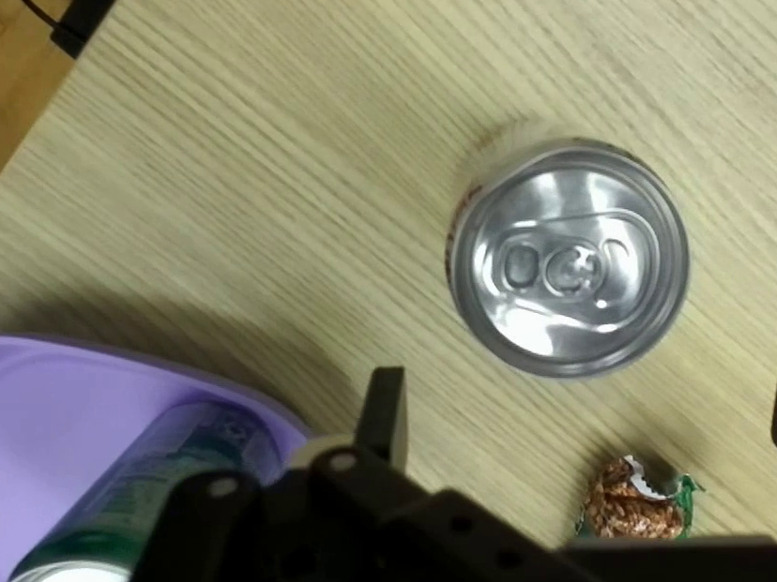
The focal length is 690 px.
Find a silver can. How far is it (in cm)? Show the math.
Location: (566, 265)
Opposite edges: (448, 240), (688, 275)
Size in pixels = sqrt((688 - 448)^2 + (275 - 240)^2) = 243 px
Physical size: about 5.6 cm
Distance = focal length * physical size / size in pixels = 690 * 5.6 / 243 = 15.9 cm
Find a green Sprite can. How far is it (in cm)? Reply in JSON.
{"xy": [207, 436], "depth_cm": 24.2}
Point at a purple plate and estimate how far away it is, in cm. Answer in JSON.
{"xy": [7, 417], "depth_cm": 27.9}
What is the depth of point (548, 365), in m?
0.164
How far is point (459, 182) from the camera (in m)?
0.251
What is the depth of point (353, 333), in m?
0.270
